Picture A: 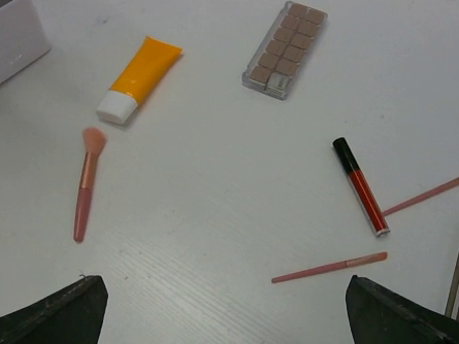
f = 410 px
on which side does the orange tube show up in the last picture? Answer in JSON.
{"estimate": "left"}
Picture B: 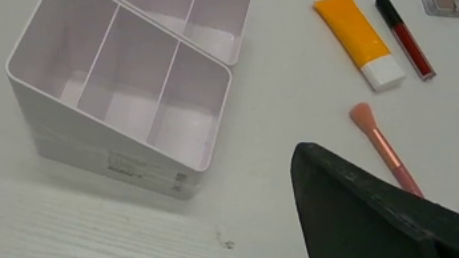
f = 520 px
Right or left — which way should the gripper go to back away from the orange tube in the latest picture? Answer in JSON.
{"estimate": "left"}
